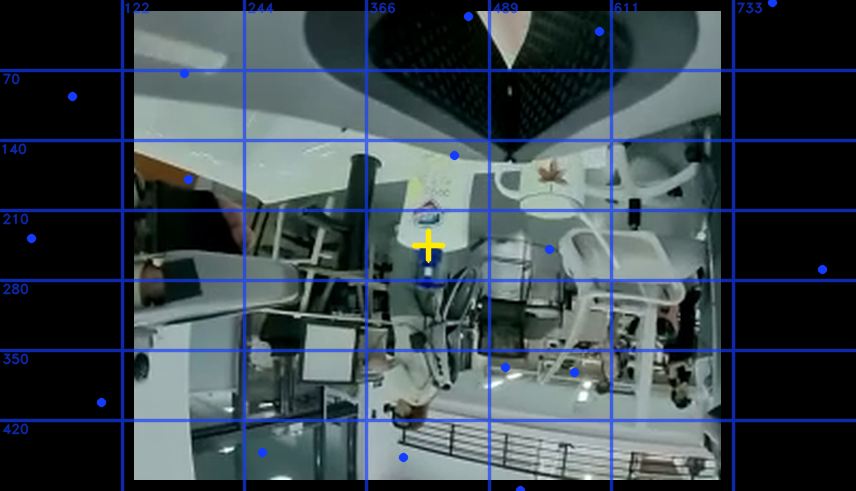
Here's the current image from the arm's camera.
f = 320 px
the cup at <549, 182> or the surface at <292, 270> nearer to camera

the surface at <292, 270>

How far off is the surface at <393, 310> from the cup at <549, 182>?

7.4 feet

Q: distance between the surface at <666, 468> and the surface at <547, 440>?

7.8 feet

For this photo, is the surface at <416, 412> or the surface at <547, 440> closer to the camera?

the surface at <416, 412>

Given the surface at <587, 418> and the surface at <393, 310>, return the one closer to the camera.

the surface at <393, 310>

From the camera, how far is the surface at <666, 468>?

12.4 feet

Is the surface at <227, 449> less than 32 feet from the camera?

yes

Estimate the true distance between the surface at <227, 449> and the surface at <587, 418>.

19.2 feet

